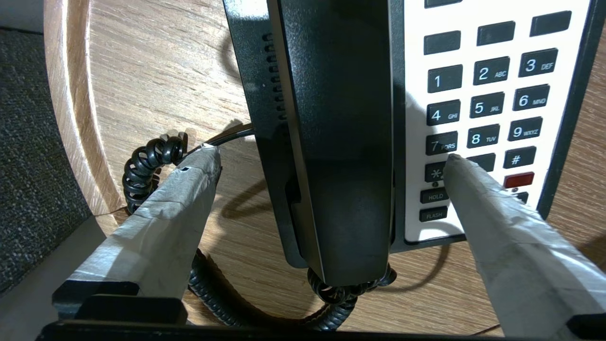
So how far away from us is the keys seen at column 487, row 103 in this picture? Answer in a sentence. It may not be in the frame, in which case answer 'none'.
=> The camera is 5 inches from the keys seen at column 487, row 103.
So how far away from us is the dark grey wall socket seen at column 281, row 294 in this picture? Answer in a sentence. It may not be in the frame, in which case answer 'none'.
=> none
